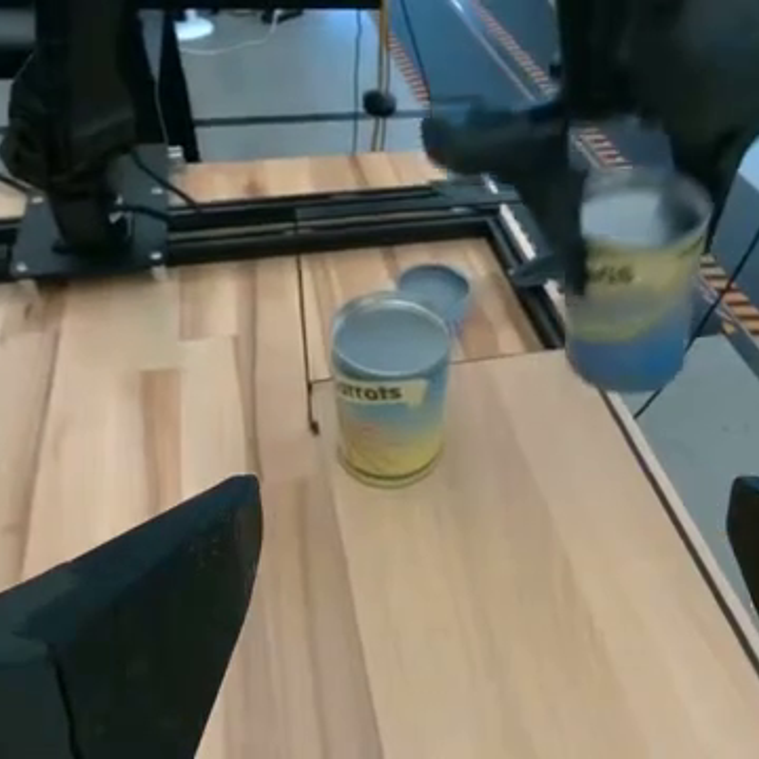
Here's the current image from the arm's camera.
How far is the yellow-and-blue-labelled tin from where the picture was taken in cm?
33.3 cm
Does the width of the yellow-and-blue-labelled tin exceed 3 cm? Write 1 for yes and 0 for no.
1
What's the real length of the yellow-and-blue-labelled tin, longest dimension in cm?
11.8 cm
